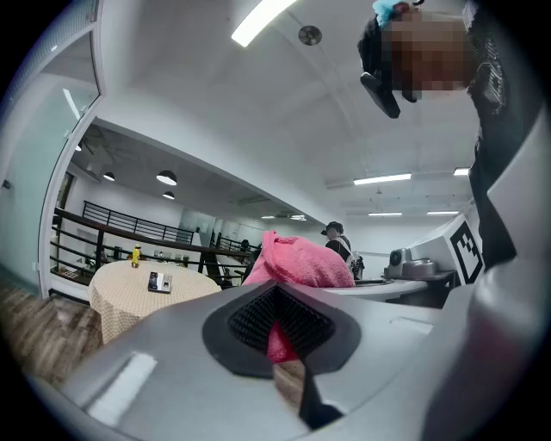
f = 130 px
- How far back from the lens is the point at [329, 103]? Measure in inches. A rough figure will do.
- Approx. 79 inches
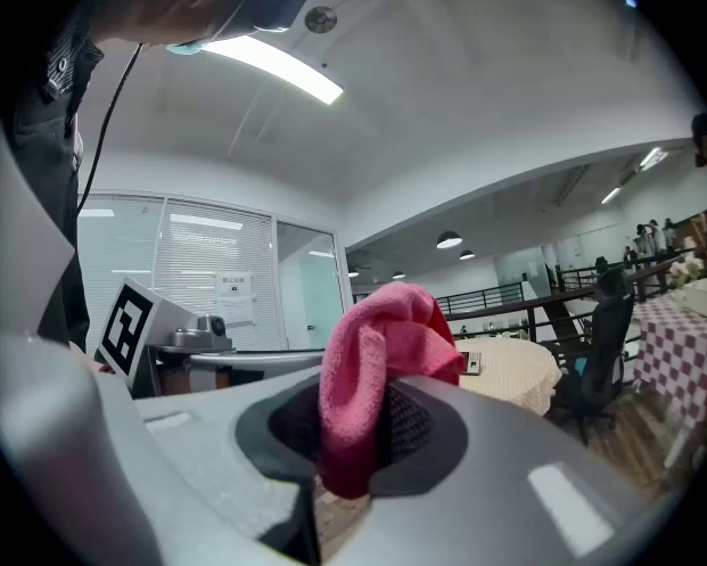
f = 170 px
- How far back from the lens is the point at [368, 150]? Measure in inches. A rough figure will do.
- Approx. 102 inches
